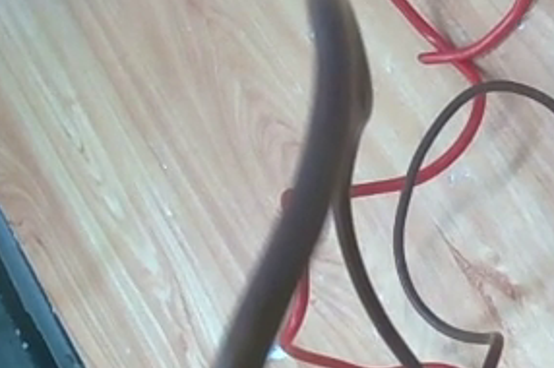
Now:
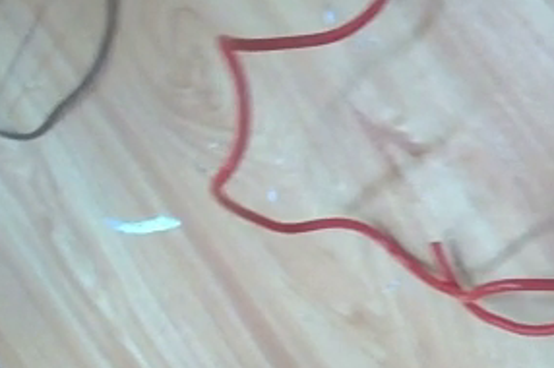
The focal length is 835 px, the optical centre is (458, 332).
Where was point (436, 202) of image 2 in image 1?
[536, 349]
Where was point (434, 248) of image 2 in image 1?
out of view
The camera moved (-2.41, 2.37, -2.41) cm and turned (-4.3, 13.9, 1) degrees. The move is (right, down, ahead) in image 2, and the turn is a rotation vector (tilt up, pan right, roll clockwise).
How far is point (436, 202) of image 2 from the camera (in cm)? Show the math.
Match in image 1: (536, 349)
Lens distortion: small
Without the rotation = (536, 349) rotated by (4.3, -13.9, -1) degrees = (332, 286)
Shift in x = 332 - 436 = -104 px
Pixels from centre = 332 - 458 = -126 px
Depth = (focal length × move right - pixels from centre × move ahead) / shift = (835 × (-2.41) - (-126) × (-2.41)) / (-104) = (-2012.35 - 303.66) / (-104) = -2316.01 / (-104) = 22.3 cm
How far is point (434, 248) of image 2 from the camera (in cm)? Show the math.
Match in image 1: out of view, so can't triangulate
Depth ≈ 22.1 cm
